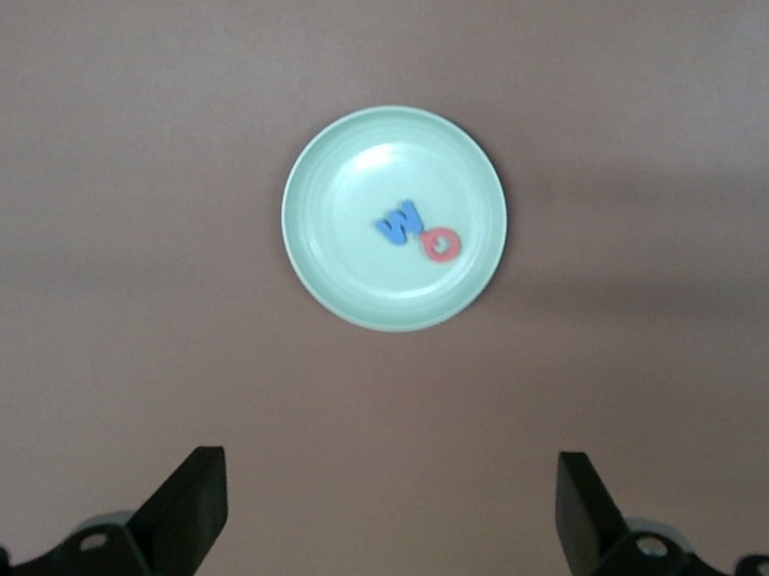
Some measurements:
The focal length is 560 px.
| forward gap from the fingertips along the gripper's axis to the mint plate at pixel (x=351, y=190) | 35.7 centimeters |
| end effector line-up move for the mint plate | left by 6.0 centimeters, up by 10.1 centimeters |
